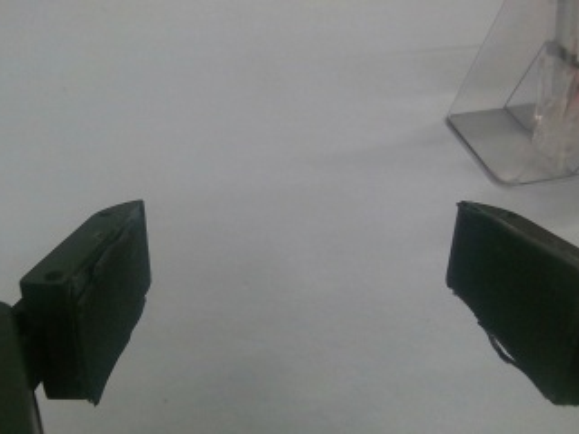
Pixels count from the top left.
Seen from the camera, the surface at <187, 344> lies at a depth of 14.3 cm.
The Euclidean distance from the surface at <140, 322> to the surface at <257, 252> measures 5.6 cm.
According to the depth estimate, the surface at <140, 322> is 14.7 cm from the camera.
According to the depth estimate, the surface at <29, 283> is 6.0 cm from the camera.
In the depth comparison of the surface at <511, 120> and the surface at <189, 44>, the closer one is the surface at <511, 120>.
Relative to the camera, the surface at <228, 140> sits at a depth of 21.4 cm.
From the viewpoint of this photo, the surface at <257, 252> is 17.1 cm away.
